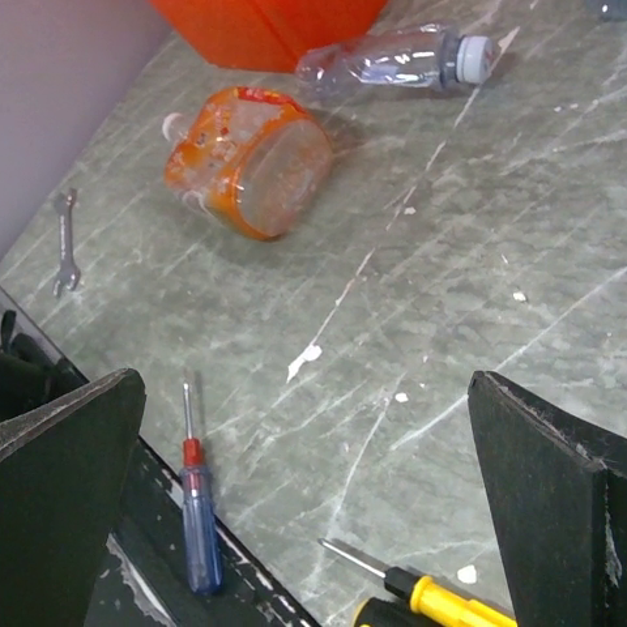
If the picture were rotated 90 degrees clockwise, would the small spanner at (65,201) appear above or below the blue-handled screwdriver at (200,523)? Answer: above
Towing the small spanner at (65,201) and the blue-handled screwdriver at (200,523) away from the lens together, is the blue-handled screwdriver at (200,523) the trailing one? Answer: yes
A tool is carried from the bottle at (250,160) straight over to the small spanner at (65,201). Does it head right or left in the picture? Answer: left
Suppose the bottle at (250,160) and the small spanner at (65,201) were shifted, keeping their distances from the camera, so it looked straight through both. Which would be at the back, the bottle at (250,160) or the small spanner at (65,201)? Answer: the small spanner
